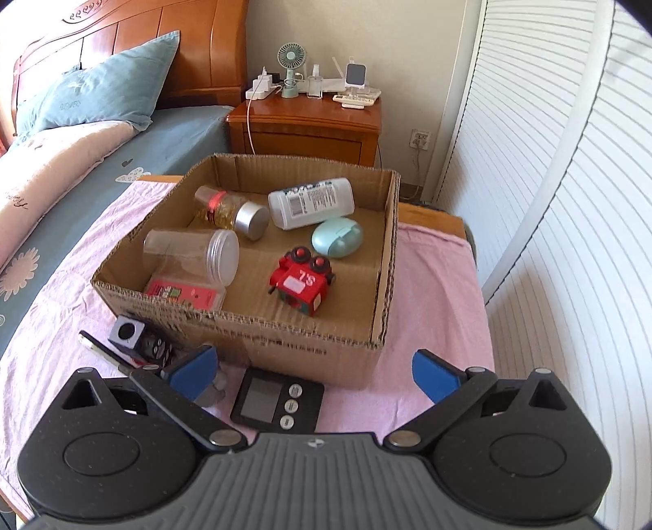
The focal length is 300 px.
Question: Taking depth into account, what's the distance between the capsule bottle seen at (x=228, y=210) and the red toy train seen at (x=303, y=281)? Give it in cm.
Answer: 12.6 cm

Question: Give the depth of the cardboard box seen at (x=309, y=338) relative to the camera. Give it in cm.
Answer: 18.9 cm

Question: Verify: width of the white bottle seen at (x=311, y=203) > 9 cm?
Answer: No

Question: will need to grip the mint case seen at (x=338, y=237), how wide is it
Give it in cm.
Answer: 5.5 cm

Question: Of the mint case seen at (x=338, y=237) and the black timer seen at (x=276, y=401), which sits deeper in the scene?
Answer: The mint case

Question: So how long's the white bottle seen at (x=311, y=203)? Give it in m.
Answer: 0.094 m

